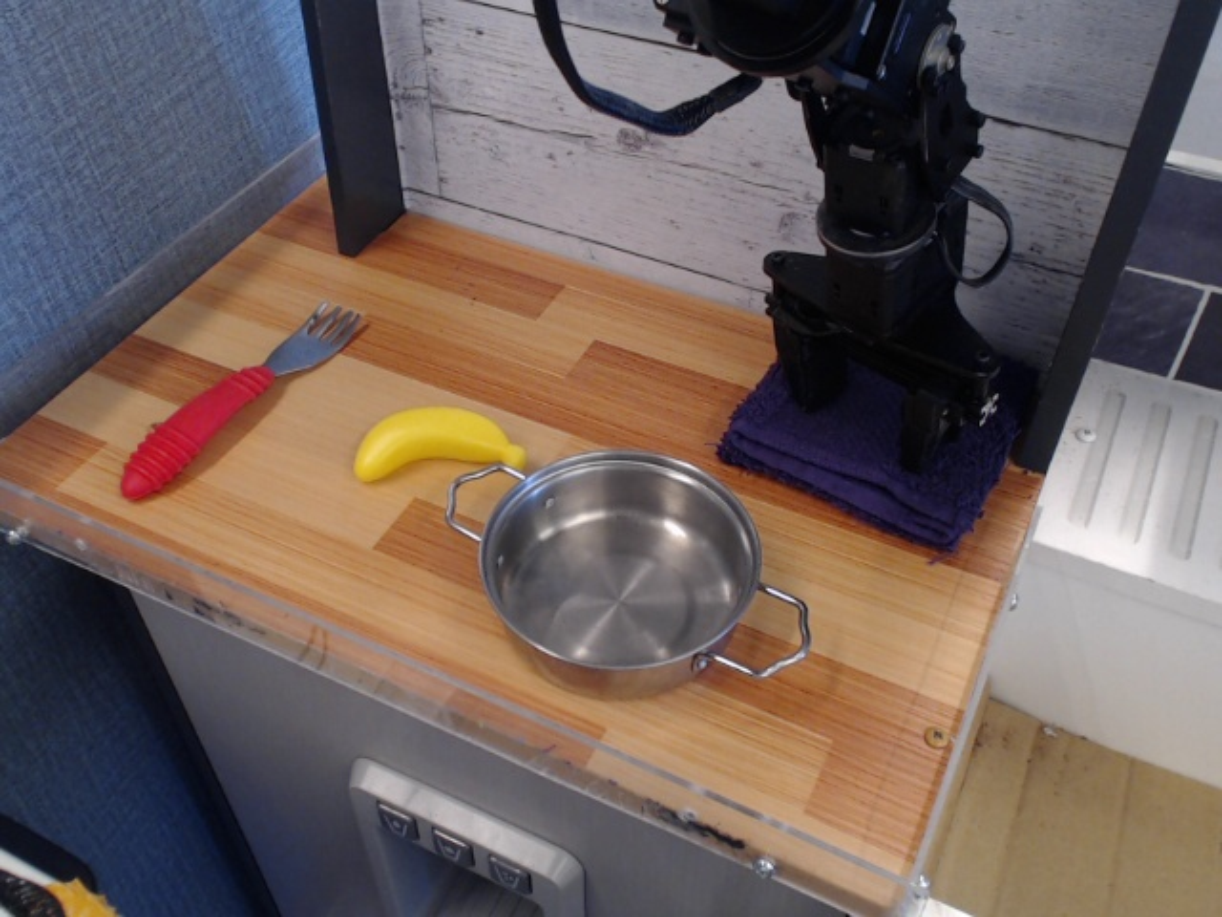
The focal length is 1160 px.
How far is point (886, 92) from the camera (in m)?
0.328
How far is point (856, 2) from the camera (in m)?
0.281
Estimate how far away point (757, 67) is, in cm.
29.6
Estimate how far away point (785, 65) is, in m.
0.296
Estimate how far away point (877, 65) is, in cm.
32.4
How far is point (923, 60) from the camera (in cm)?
33.8
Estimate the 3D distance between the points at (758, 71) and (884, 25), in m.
0.051
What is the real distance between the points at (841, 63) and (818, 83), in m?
0.022
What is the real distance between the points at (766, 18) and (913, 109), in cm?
10.1
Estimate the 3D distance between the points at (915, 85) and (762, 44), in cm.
7.4
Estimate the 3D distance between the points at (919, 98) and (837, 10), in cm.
8.0
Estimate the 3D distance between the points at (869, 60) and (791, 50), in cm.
5.1
